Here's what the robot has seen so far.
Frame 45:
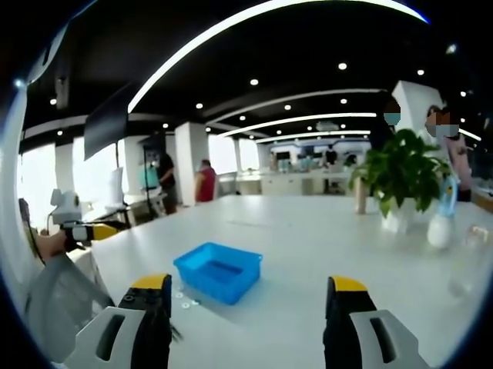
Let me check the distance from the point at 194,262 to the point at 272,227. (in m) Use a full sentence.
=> Between the point at 194,262 and the point at 272,227, the distance is 0.35 meters.
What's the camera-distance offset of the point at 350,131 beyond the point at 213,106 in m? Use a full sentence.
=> The range offset of the point at 350,131 beyond the point at 213,106 is 0.84 meters.
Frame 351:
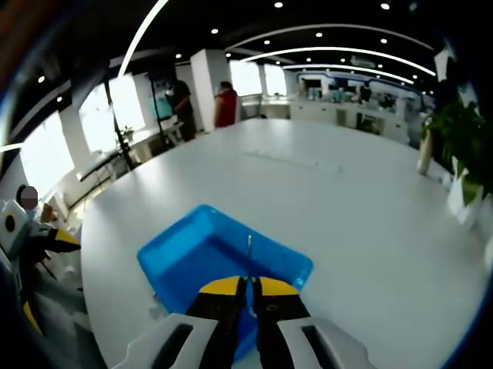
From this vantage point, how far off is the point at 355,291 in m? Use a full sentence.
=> The depth at the point at 355,291 is 0.14 meters.
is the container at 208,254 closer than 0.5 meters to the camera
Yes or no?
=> Yes.
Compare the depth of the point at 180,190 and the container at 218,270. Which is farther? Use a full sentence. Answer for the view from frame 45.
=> Of the point at 180,190 and the container at 218,270, the one with the larger depth is the point at 180,190.
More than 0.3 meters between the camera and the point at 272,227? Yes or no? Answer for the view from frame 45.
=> Yes.
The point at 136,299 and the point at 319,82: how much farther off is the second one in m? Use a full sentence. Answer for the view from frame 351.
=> Relative to the camera, the point at 319,82 is deeper than the point at 136,299 by 3.54 meters.
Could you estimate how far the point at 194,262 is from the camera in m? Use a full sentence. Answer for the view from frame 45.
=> The range from the camera to the point at 194,262 is 0.37 meters.
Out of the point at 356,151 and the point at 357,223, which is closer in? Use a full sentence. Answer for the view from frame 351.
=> When the point at 356,151 and the point at 357,223 are compared by distance to the camera, the closer is the point at 357,223.
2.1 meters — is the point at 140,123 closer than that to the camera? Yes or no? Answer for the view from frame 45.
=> No.
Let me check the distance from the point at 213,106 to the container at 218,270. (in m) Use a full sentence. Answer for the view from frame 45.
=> The real-world distance between the point at 213,106 and the container at 218,270 is approximately 3.93 meters.
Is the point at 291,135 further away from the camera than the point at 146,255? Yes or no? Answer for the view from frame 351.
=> Yes.
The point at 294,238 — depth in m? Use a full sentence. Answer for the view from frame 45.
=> The camera sees the point at 294,238 at a depth of 0.51 meters.
